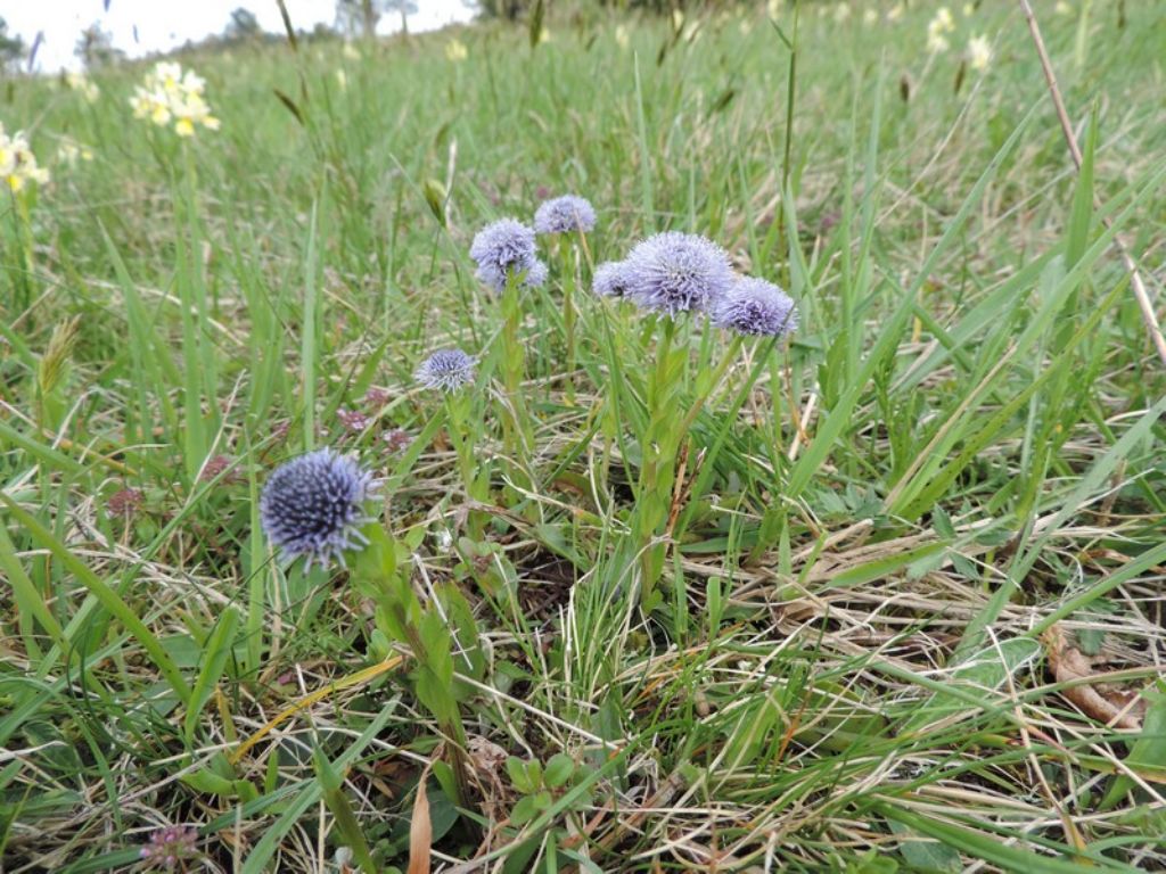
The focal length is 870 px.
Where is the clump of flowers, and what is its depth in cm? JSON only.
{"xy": [318, 505], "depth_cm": 13.6}
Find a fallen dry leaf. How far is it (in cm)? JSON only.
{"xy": [1089, 692], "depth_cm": 18.5}
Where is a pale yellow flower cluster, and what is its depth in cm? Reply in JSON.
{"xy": [174, 99], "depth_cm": 45.4}
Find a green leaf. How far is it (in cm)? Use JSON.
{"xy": [211, 668], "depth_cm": 16.9}
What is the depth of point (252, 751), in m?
0.181
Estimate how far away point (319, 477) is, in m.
0.138
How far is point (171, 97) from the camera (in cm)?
45.4
